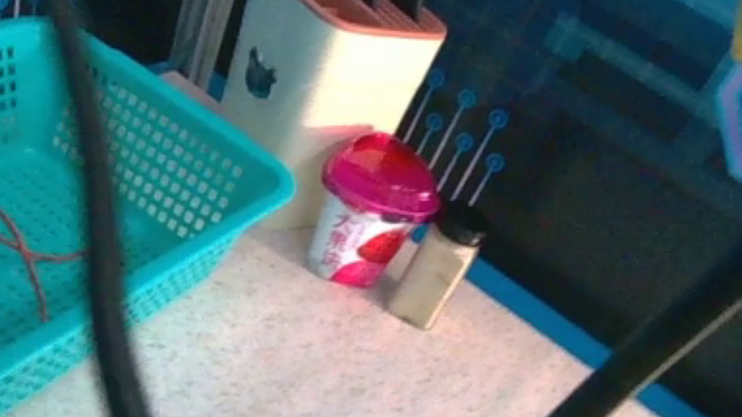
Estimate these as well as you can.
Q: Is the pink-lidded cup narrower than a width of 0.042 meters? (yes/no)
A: No.
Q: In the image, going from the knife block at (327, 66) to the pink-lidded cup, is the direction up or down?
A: down
